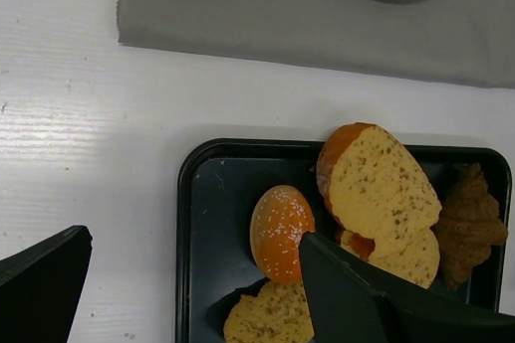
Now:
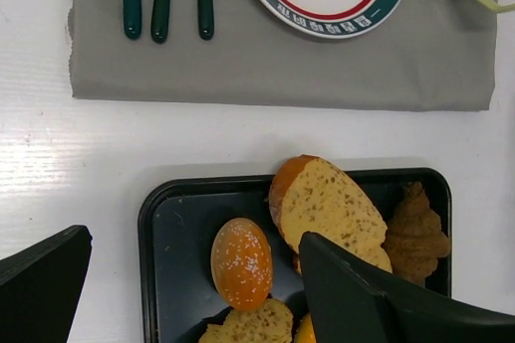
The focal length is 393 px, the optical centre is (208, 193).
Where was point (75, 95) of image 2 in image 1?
[120, 41]
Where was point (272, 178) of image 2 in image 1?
[322, 145]
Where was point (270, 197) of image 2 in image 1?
[318, 165]
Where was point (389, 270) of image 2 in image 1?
[437, 255]
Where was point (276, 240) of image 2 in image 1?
[320, 211]
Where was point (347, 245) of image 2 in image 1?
[397, 222]
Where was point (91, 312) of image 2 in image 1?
[122, 271]
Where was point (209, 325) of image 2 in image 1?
[243, 296]
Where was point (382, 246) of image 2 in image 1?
[431, 228]
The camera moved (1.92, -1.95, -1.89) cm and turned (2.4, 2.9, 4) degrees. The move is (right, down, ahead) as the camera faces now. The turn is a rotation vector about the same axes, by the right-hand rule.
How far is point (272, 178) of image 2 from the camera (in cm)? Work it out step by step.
In image 1: (322, 145)
Lens distortion: small
Corrected for the turn = (322, 145) rotated by (-2.4, -2.9, -4) degrees = (297, 155)
Parallax in x = 297 - 272 = 25 px
Pixels from centre = 297 - 208 = 89 px
Depth = (focal length * move right - pixels from centre * move ahead) / parallax = (393 * 1.92 - 89 * (-1.89)) / 25 = (754.56 - (-168.21)) / 25 = 922.77 / 25 = 36.9 cm
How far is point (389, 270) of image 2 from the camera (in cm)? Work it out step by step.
In image 1: (437, 255)
Lens distortion: small
Corrected for the turn = (437, 255) rotated by (-2.4, -2.9, -4) degrees = (417, 255)
Parallax in x = 417 - 389 = 28 px
Pixels from centre = 417 - 208 = 209 px
Depth = (focal length * move right - pixels from centre * move ahead) / parallax = (393 * 1.92 - 209 * (-1.89)) / 28 = (754.56 - (-395.01)) / 28 = 1149.57 / 28 = 41.1 cm
